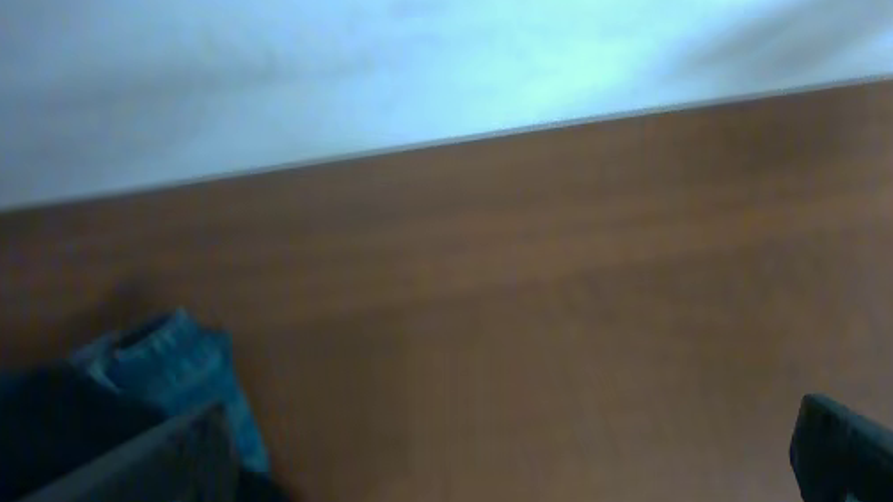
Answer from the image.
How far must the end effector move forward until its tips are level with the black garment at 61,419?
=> Still 199 millimeters.
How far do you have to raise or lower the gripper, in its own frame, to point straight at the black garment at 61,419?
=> Move 198 millimeters down.
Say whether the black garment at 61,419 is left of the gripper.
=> Yep.
